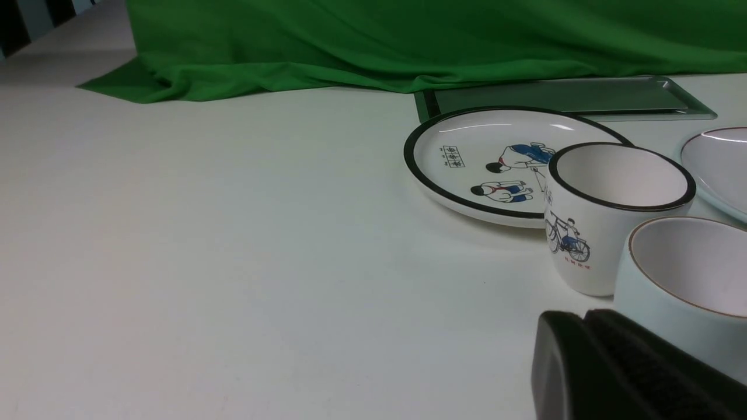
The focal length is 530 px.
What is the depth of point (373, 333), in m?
0.303
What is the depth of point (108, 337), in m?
0.307
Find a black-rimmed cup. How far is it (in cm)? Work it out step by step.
Pixel: (618, 185)
Edge pixels: (552, 257), (650, 151)
Apparent span = √((650 − 552)² + (257 − 151)²) = 144 px
Real span ≈ 8.6 cm
Distance from the camera = focal length × real span ÷ apparent span = 530 × 8.6 ÷ 144 = 31.7 cm
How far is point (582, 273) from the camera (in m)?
0.307
